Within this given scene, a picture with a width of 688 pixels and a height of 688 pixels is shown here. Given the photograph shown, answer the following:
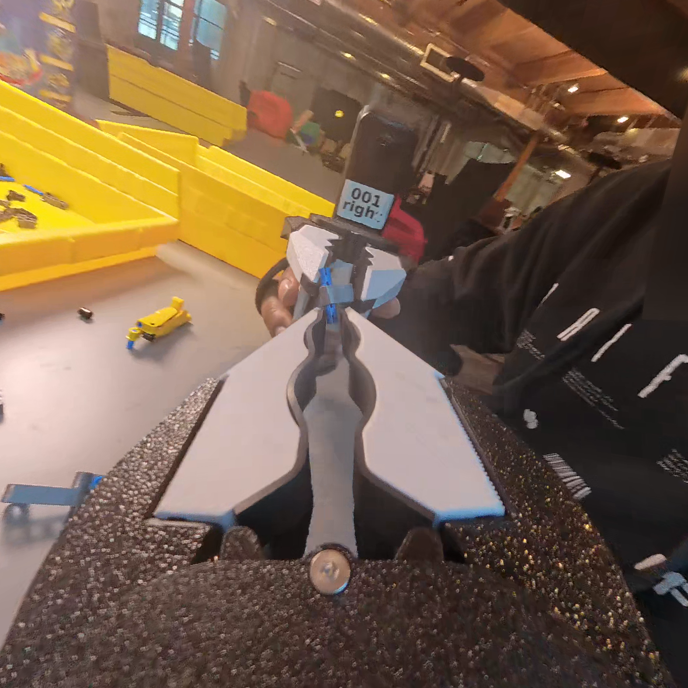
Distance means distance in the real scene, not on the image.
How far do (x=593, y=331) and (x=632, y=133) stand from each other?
20.907 ft

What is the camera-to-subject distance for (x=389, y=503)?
6.9cm

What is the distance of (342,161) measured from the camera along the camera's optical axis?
12.835ft

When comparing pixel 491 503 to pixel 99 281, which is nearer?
pixel 491 503

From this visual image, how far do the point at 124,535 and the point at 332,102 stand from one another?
5.387 m

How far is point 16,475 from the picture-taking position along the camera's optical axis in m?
0.177

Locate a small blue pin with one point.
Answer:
[332, 313]

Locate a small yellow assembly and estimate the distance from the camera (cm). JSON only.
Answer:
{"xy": [161, 322], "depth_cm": 29.1}

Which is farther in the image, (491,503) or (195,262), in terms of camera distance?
(195,262)

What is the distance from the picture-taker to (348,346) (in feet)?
0.417

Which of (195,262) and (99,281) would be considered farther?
(195,262)

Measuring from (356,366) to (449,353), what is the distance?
0.406m

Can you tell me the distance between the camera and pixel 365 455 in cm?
7.5

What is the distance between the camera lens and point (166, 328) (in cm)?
30.6

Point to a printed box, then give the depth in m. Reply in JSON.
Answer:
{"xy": [11, 20], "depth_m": 0.437}

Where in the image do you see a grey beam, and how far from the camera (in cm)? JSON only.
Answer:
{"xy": [43, 495], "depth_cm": 16.3}

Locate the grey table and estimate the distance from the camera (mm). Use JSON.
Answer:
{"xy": [79, 406], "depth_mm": 222}

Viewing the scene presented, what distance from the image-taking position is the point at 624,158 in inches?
191.10

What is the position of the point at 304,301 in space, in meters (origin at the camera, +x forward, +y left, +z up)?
(0.205, 0.023, 0.024)

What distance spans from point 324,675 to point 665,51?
16.740 ft

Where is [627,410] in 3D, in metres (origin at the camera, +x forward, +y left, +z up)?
(0.228, -0.181, -0.043)

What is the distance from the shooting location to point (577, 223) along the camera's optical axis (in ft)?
1.109
